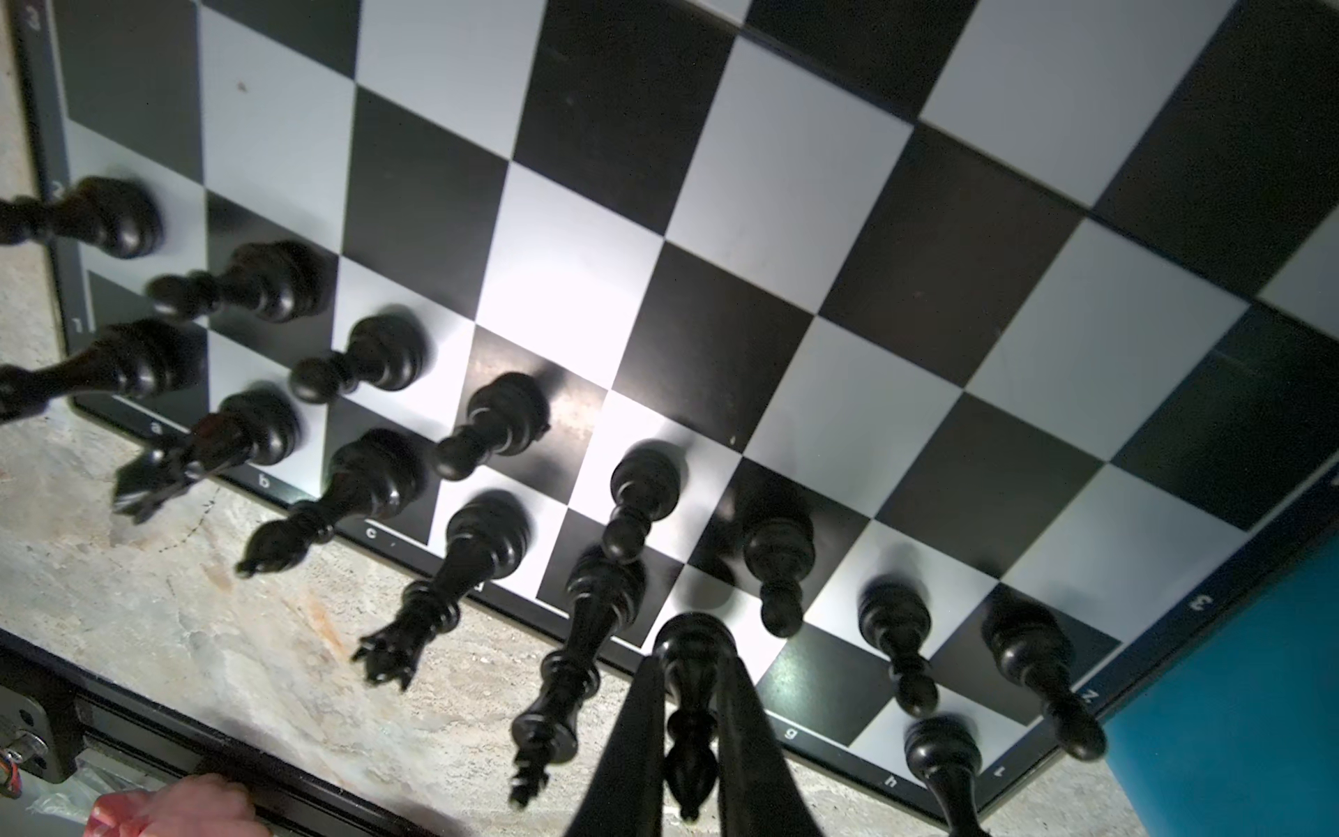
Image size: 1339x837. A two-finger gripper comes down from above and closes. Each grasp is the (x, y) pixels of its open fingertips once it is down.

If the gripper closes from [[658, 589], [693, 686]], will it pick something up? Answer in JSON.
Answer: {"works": false, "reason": "misses"}

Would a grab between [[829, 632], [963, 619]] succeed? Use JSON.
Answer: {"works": true}

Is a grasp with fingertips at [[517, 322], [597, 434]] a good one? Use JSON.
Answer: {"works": false, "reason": "misses"}

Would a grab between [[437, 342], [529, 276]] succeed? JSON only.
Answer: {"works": false, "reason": "misses"}

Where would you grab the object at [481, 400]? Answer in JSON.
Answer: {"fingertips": [[459, 370], [538, 472]]}

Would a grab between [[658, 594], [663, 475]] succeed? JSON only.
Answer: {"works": false, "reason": "misses"}

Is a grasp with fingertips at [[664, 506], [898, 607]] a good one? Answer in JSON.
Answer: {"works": false, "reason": "blocked"}

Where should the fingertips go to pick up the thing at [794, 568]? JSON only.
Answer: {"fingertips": [[772, 447], [786, 643]]}

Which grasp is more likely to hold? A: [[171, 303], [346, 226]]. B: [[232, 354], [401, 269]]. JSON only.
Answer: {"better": "A", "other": "blocked"}

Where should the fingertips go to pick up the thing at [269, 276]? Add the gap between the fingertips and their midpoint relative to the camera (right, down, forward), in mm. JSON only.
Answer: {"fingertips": [[197, 326], [341, 243]], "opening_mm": 45, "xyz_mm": [-89, -25, 99]}

